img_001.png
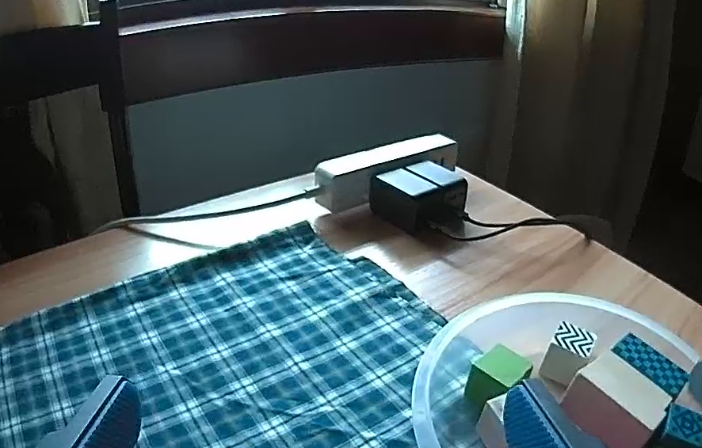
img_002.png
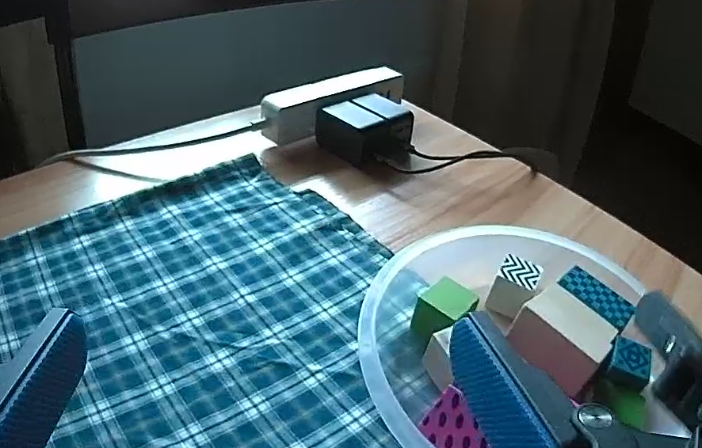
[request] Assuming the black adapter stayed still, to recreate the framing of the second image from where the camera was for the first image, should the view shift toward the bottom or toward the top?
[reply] toward the bottom
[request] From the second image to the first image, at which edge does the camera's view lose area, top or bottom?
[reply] bottom
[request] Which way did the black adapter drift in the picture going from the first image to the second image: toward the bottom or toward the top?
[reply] toward the top
